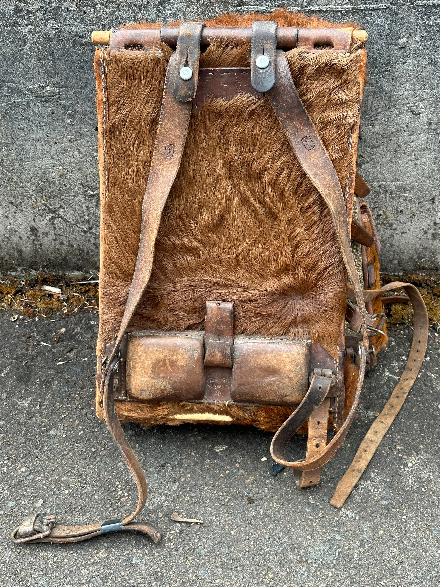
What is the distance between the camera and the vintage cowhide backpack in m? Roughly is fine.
0.87 m

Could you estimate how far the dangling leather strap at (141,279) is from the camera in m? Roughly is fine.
0.85 m

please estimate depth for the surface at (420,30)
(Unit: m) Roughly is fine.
0.99 m

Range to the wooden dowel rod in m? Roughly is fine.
0.80 m

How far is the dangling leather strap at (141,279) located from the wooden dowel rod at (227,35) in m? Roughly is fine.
0.30 m

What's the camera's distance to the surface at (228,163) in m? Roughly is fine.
0.84 m

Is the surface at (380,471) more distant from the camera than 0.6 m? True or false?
true

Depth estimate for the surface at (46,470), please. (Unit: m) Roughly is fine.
0.92 m

